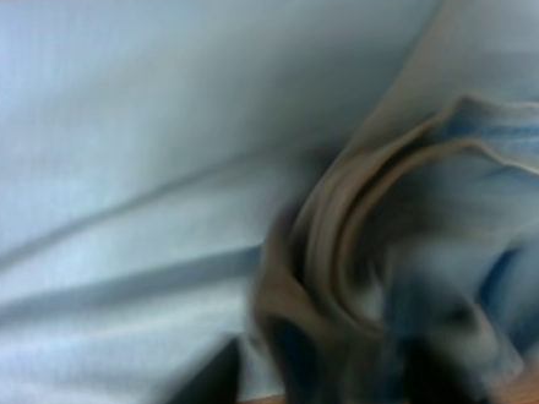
Input: How far left or right should I steer the arm to line up with the cloth located at x=148, y=112? Answer in a sentence.
Output: Compared with the fingertips, the cloth located at x=148, y=112 sits off to the side by 5.8 cm left.
Input: Tell me the distance from the camera to the cloth located at x=148, y=112. Answer in a sentence.
Output: The estimated depth of the cloth located at x=148, y=112 from the camera is 13.2 cm.
